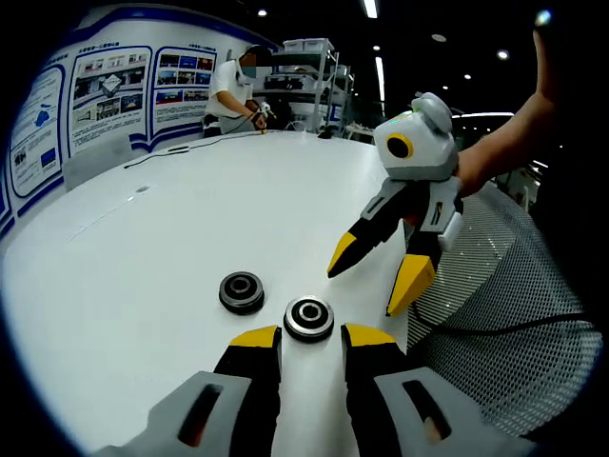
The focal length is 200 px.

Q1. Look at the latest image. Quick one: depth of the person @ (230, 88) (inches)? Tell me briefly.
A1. About 44.7 inches.

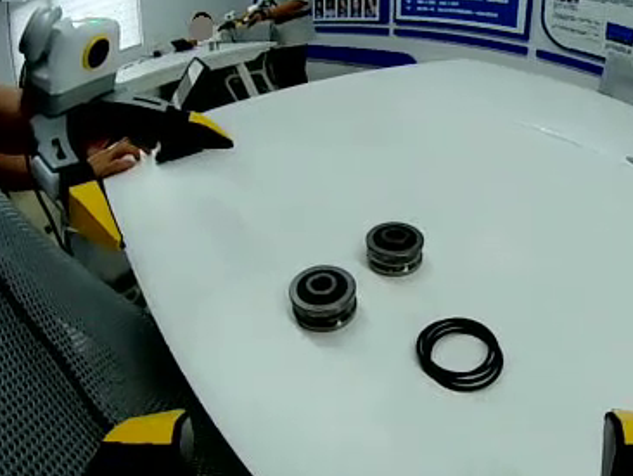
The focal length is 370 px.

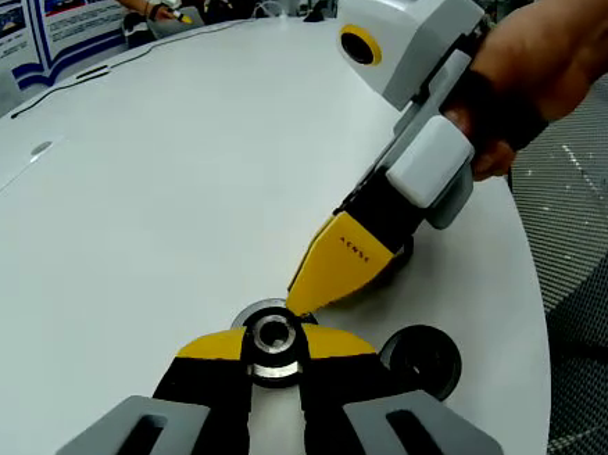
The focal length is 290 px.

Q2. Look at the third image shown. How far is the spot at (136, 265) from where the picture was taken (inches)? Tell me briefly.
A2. The spot at (136, 265) sits about 6.9 inches away.

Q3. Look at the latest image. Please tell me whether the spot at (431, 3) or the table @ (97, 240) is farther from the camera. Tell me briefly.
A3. I think the table @ (97, 240).

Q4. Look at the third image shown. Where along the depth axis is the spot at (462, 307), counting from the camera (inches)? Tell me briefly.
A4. 6.2 inches.

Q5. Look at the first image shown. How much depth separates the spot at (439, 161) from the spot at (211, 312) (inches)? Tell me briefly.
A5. Roughly 1.1 inches.

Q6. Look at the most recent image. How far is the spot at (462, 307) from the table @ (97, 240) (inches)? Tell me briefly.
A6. Somewhere around 10.2 inches.

